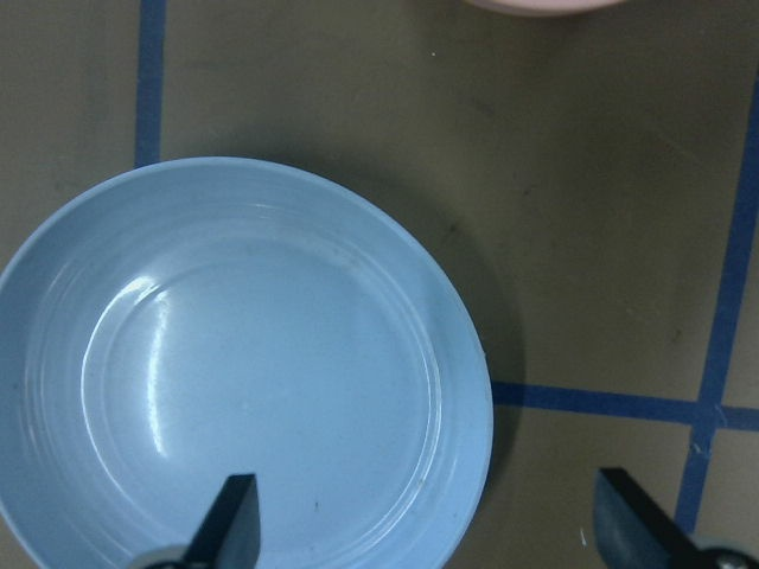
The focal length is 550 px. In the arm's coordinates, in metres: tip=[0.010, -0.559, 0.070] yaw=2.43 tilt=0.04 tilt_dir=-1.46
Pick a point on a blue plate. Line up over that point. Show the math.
Blue plate: at (215, 319)
Going straight down, the gripper lands at: (415, 412)
Error right in the picture ≈ -0.079 m
Error up in the picture ≈ 0.040 m
Picture right, in the arm's axes = (cos(yaw), sin(yaw)) = (cos(2.43), sin(2.43)) = (-0.757, 0.653)
Picture up, in the arm's axes = (-sin(yaw), cos(yaw)) = (-0.653, -0.757)
Move = error right * picture right + error up * picture up = -0.079 * (-0.757, 0.653) + 0.040 * (-0.653, -0.757) = (0.034, -0.082) m
Target = tip + move = (0.010, -0.559) + (0.034, -0.082) = (0.044, -0.641) m
Length of the move = sqrt(0.034^2 + (-0.082)^2) = 0.089 m
Lined up before the move (within 0.02 m)? 0.089 >= 0.02, so no
